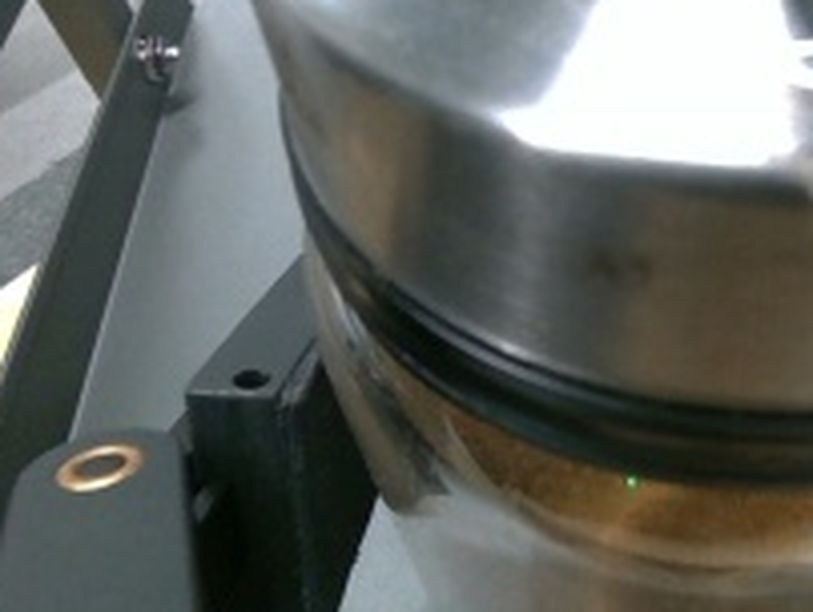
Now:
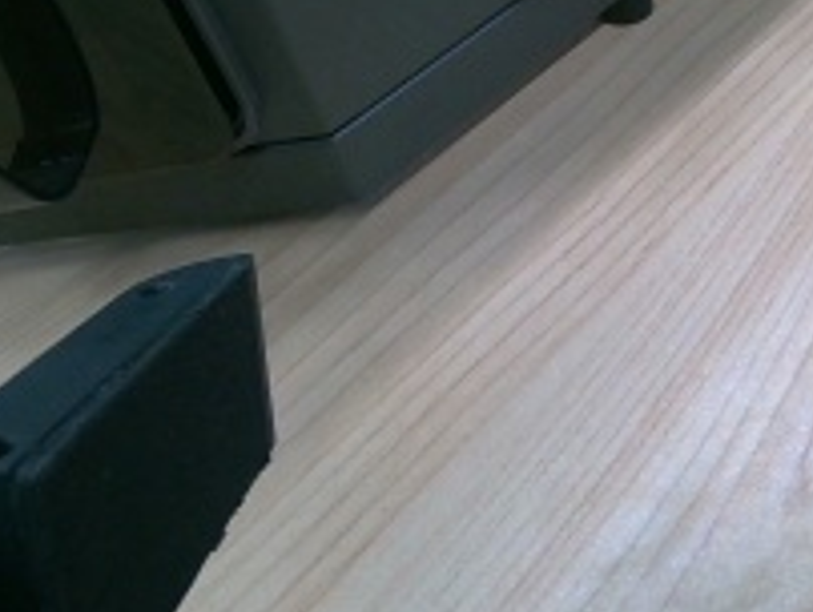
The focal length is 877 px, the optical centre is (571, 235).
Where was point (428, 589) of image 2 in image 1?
out of view
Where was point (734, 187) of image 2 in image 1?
out of view
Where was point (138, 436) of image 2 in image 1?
on the gripper
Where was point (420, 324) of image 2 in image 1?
out of view
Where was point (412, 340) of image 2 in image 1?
out of view
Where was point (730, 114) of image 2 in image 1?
out of view
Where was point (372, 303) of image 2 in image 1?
out of view
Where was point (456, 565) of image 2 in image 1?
out of view
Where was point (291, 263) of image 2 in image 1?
out of view
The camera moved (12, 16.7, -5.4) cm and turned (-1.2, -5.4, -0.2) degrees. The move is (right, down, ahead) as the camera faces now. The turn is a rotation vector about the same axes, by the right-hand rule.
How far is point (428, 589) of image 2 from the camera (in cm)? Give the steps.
Same point in image 1: out of view, so can't triangulate
Depth ≈ 14.7 cm
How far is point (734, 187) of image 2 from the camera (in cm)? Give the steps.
Same point in image 1: out of view, so can't triangulate
Depth ≈ 21.1 cm
